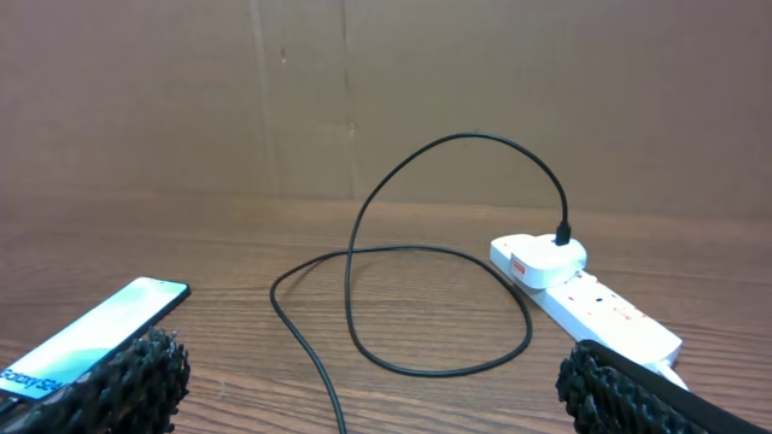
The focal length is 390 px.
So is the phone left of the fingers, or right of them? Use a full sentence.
To bring the tool in line with the phone, nudge it left.
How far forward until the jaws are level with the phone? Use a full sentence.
Ignoring sideways offset, the phone is ahead of the fingertips along the gripper's axis by 232 millimeters.
